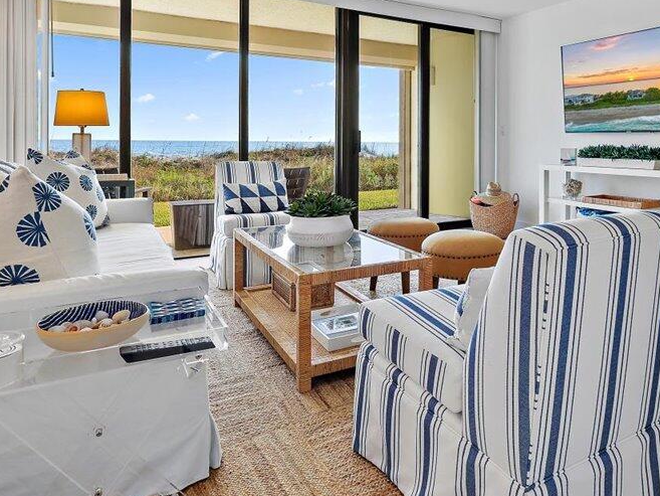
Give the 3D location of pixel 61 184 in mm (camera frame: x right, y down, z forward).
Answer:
(-1379, -354, 3235)

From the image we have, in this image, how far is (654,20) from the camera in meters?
4.04

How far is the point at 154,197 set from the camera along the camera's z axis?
5434 mm

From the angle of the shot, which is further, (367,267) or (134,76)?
(134,76)

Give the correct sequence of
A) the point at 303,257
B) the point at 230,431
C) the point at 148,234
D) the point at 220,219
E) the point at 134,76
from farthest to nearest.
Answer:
the point at 134,76, the point at 220,219, the point at 148,234, the point at 303,257, the point at 230,431

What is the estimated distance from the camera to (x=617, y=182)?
180 inches

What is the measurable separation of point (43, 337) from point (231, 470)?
2.30 ft

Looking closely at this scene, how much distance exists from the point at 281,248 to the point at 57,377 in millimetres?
1432

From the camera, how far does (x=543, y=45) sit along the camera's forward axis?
5.29 m

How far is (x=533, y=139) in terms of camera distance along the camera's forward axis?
554 cm

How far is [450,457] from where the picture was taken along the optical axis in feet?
4.53

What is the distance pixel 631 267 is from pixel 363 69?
476 centimetres

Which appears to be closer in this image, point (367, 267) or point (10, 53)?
point (367, 267)

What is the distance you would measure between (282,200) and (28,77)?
204 centimetres

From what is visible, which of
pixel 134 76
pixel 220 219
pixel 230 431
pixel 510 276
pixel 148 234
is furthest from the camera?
pixel 134 76

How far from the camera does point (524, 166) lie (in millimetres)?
5718

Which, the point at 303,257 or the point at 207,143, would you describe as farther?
the point at 207,143

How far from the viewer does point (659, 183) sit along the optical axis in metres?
4.19

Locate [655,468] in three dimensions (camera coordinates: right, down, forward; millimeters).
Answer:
(853, 580, 1346)

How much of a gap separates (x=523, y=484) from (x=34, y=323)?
4.39ft

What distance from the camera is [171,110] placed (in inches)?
205

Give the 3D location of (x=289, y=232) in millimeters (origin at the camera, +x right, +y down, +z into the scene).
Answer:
(-179, -84, 2854)

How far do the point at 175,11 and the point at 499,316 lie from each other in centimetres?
494
